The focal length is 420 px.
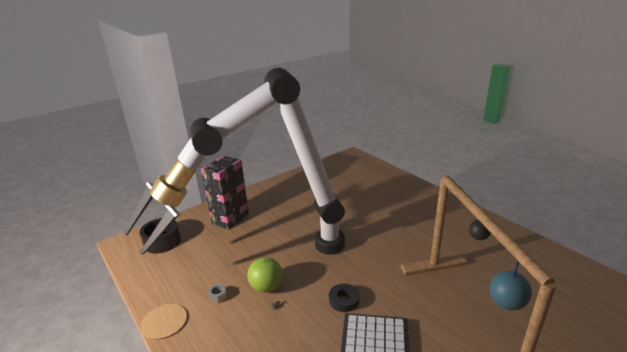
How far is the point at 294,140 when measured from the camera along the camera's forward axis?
91.7 centimetres

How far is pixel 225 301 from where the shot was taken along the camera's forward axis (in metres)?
0.94

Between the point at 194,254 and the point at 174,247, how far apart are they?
0.222ft

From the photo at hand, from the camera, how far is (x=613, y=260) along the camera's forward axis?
85.34 inches

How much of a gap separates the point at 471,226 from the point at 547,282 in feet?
0.61

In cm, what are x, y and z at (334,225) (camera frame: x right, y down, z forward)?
(5.1, 12.5, 104.8)

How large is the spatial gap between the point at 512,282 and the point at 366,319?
305 millimetres

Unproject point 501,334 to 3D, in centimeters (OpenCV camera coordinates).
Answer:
(37.7, 31.8, 83.3)

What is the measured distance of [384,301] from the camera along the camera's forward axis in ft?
3.04

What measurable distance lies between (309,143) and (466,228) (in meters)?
0.53

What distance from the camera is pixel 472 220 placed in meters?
1.18

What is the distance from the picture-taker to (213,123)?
85.4 cm

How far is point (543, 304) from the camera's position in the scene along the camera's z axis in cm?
62.5

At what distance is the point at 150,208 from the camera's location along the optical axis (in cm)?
278.7

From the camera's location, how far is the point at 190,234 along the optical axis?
1.17 m

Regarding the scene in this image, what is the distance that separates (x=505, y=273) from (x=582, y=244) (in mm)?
1964

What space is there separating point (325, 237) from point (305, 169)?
20.5 cm

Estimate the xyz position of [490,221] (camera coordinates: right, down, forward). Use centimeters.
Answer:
(31.5, 8.1, 74.3)
